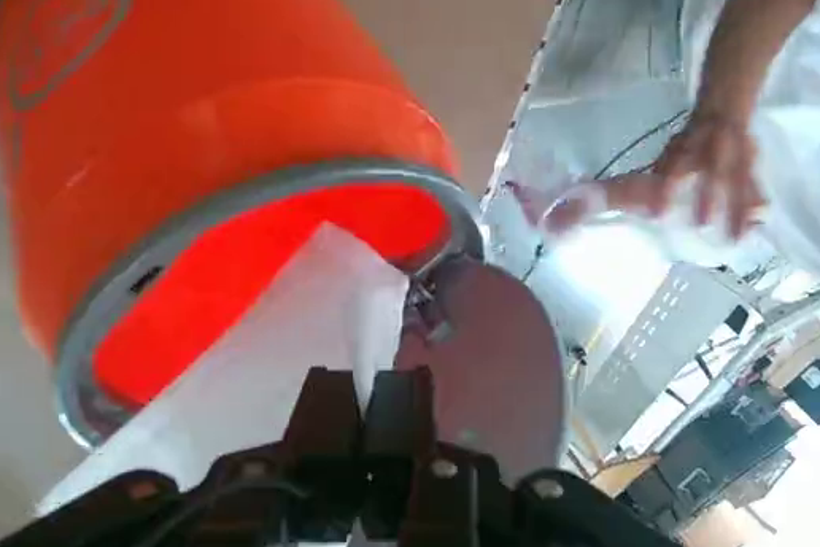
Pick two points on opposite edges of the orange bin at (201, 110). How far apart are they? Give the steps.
Physical size ≈ 14.5 cm
Edge pixels: (11, 218), (370, 41)
Size in pixels = √((370 - 11)² + (218 - 41)²) = 400 px
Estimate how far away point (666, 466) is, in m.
2.354
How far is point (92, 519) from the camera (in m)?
0.089
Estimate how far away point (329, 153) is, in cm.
18.5
